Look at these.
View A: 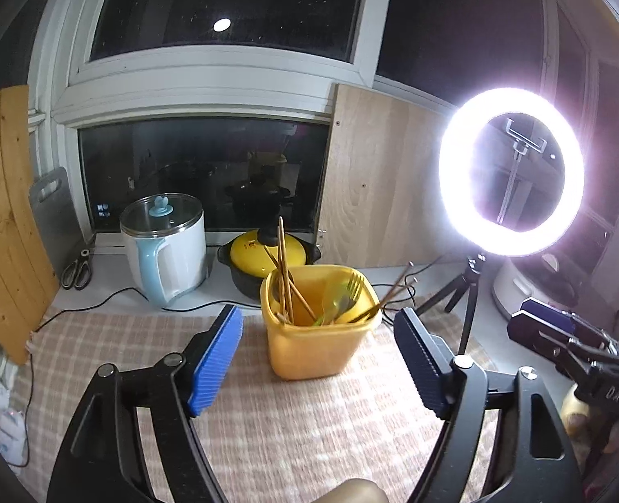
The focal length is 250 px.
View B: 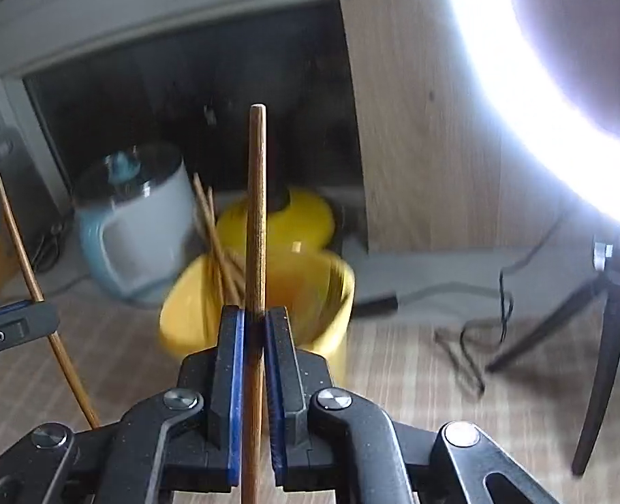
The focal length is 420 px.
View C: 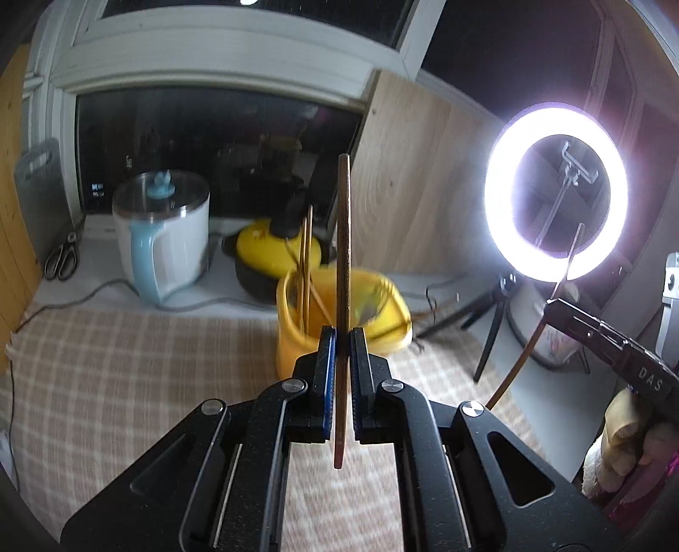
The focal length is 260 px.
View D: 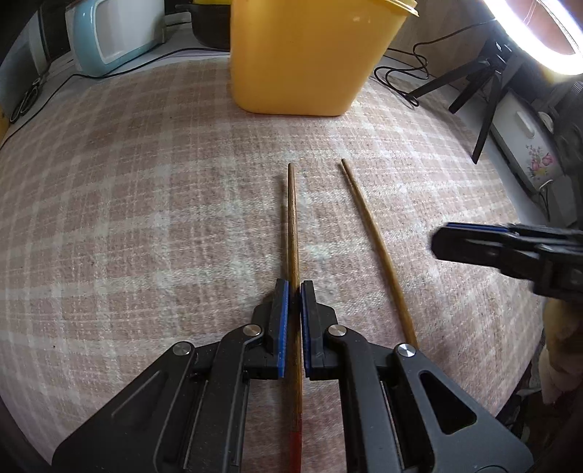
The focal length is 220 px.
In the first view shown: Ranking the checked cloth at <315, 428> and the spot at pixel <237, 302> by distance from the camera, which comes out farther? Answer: The spot at pixel <237, 302>.
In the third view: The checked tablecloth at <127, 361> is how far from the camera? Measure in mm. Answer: 251 millimeters.
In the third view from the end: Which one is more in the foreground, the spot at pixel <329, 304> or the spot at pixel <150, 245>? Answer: The spot at pixel <329, 304>.
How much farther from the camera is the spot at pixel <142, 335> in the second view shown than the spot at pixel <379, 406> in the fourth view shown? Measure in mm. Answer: 449 millimeters.
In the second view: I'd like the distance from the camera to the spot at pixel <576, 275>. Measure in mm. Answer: 461 millimeters.
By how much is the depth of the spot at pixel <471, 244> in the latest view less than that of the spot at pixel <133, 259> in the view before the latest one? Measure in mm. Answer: 170 millimeters.
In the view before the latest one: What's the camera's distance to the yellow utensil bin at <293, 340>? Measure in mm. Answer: 227 millimeters.
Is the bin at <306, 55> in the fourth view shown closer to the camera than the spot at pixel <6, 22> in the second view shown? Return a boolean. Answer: True
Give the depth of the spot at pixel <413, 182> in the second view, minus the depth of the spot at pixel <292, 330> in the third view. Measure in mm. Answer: 271 millimeters.
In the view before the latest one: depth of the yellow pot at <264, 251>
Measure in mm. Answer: 384 millimeters.
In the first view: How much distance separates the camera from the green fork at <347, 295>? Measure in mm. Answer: 359 millimeters.
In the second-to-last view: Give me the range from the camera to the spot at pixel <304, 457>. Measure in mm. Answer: 251 millimeters.
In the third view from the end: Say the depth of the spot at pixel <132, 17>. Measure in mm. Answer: 461 millimeters.
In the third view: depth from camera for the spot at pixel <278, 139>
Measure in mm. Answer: 469 millimeters.
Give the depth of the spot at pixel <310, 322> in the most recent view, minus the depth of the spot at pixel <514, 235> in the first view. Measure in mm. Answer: -220 millimeters.
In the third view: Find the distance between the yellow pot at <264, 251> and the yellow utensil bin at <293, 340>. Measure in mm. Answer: 195 millimeters.
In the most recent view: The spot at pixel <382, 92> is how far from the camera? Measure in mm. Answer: 258 millimeters.
